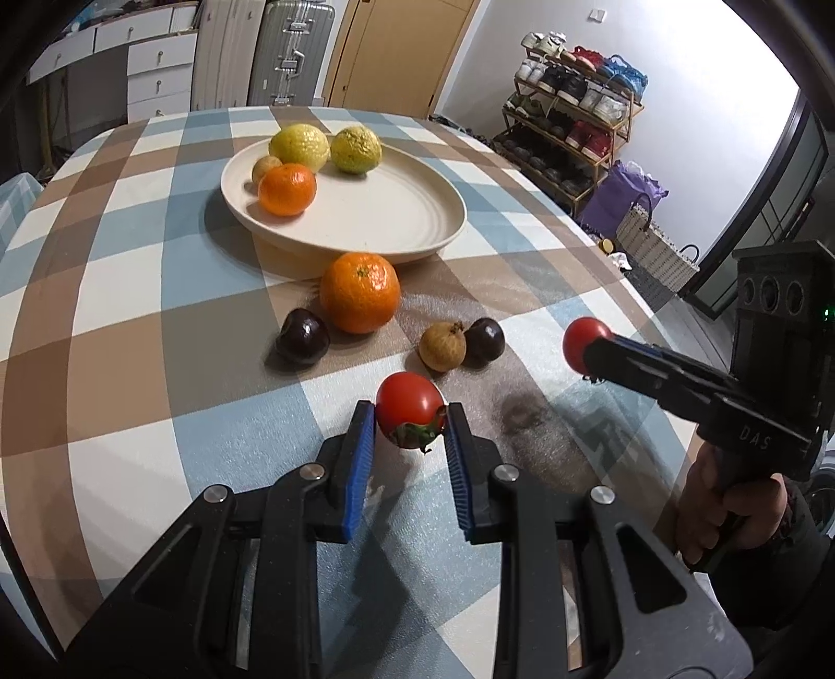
(1) in the frame, does the small brownish fruit at [265, 168] sit left or right of the red tomato at [410, 409]?
Solution: Left.
(2) When the dark round fruit at [486, 341] is moved over to the red tomato at [410, 409], does it end up farther from the camera or closer to it?
Solution: Closer.
(3) Going by the photo, to move the large orange at [360, 299] to where the shoe rack at [569, 120] is, would you go right or left?
Solution: Right.
(4) If the robot picked up the dark round fruit at [486, 341], which horizontal direction would it need to carry it to reach the large orange at [360, 299]?
Solution: Left.
(5) Along the camera's depth axis, is the cream plate at [397, 209] closer or farther than the dark round fruit at [486, 341]?
Solution: Farther.
